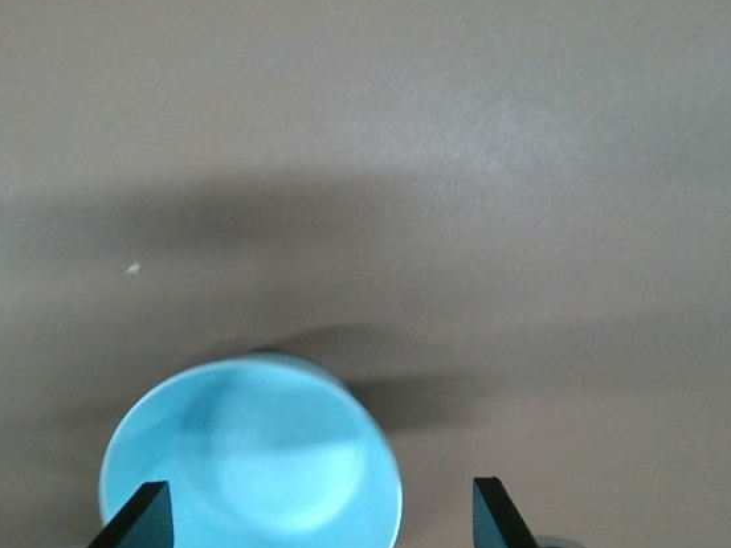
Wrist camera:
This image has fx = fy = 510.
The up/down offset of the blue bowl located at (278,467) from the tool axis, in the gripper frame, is 3.2 cm down.
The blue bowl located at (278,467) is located 9.7 cm from the end effector's fingertips.
